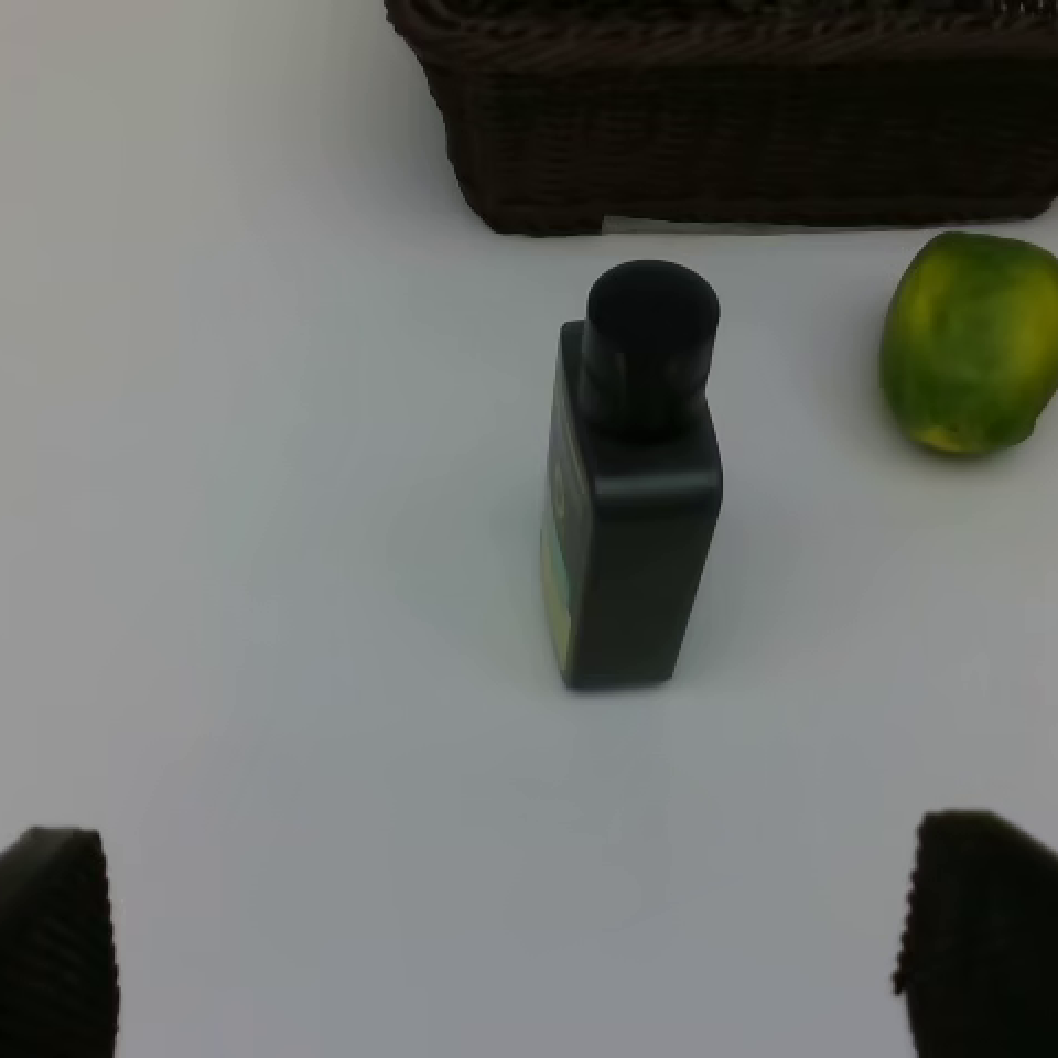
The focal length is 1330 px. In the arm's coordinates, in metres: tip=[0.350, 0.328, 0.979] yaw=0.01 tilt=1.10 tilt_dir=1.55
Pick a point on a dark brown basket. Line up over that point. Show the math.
Dark brown basket: pixel (770, 113)
Where the gripper would land: below the image
Offset right in the image: about 0.113 m
Offset up in the image: about 0.362 m
Image right, in the arm's axes = (cos(yaw), sin(yaw)) = (cos(0.01), sin(0.01)) = (1.000, 0.010)
Image up, in the arm's axes = (-sin(yaw), cos(yaw)) = (-0.010, 1.000)
Move = offset right * image right + offset up * image up = 0.113 * (1.000, 0.010) + 0.362 * (-0.010, 1.000) = (0.109, 0.363) m
New position = tip + move = (0.350, 0.328) + (0.109, 0.363) = (0.459, 0.691) m
Length of the move = sqrt(0.109^2 + 0.363^2) = 0.379 m
Lined up already (within 0.02 m)? 0.379 >= 0.02, so no
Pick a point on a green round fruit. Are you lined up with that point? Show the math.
Green round fruit: pixel (979, 344)
Where the gripper would land: below the image
Offset right in the image: about 0.172 m
Offset up in the image: about 0.269 m
Image right, in the arm's axes = (cos(yaw), sin(yaw)) = (cos(0.01), sin(0.01)) = (1.000, 0.010)
Image up, in the arm's axes = (-sin(yaw), cos(yaw)) = (-0.010, 1.000)
Move = offset right * image right + offset up * image up = 0.172 * (1.000, 0.010) + 0.269 * (-0.010, 1.000) = (0.169, 0.271) m
New position = tip + move = (0.350, 0.328) + (0.169, 0.271) = (0.519, 0.599) m
Length of the move = sqrt(0.169^2 + 0.271^2) = 0.319 m
Lined up (within 0.02 m)? 0.319 >= 0.02, so no
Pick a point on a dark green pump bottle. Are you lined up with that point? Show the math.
Dark green pump bottle: pixel (631, 492)
Where the gripper would land: below the image
Offset right in the image: about 0.046 m
Offset up in the image: about 0.167 m
Image right, in the arm's axes = (cos(yaw), sin(yaw)) = (cos(0.01), sin(0.01)) = (1.000, 0.010)
Image up, in the arm's axes = (-sin(yaw), cos(yaw)) = (-0.010, 1.000)
Move = offset right * image right + offset up * image up = 0.046 * (1.000, 0.010) + 0.167 * (-0.010, 1.000) = (0.044, 0.167) m
New position = tip + move = (0.350, 0.328) + (0.044, 0.167) = (0.394, 0.495) m
Length of the move = sqrt(0.044^2 + 0.167^2) = 0.173 m
Lined up (within 0.02 m)? 0.173 >= 0.02, so no
